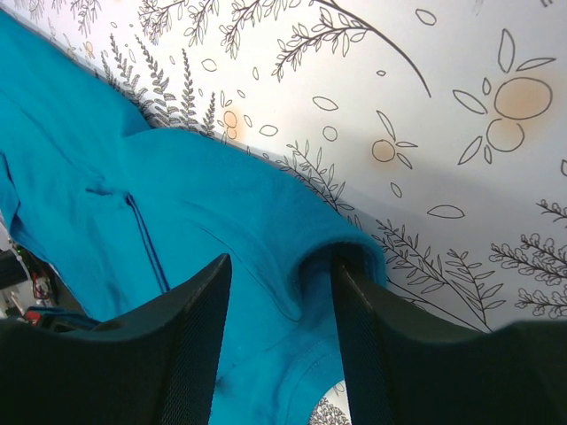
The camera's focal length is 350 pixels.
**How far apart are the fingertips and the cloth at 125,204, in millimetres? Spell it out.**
One hundred fifty-nine millimetres.

